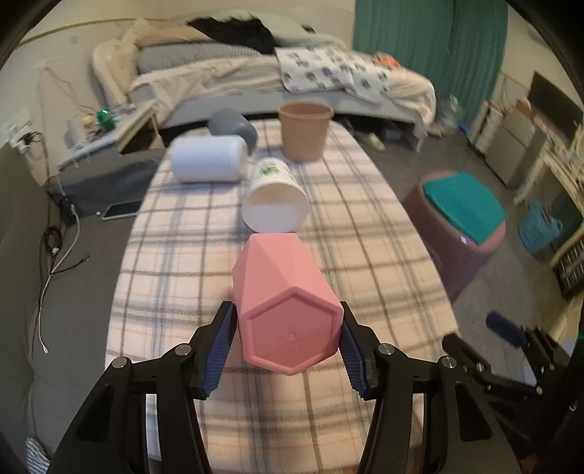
Would the lens need a shorter focus distance for the pink faceted cup at [285, 310] than for the grey cup at [234, 126]?
A. no
B. yes
B.
If the tan cup at [305, 129] were put where the pink faceted cup at [285, 310] is and the pink faceted cup at [285, 310] where the tan cup at [305, 129] is, would the pink faceted cup at [285, 310] be moving away from the camera?
A. yes
B. no
A.
If a horizontal line swept up the image from its bottom edge, which would it touch first, the pink faceted cup at [285, 310] or the grey cup at [234, 126]?
A. the grey cup
B. the pink faceted cup
B.
Which object has less sideways clearance from the picture's right border, the tan cup at [305, 129] or the pale blue cup at [208, 159]?
A. the tan cup
B. the pale blue cup
A.
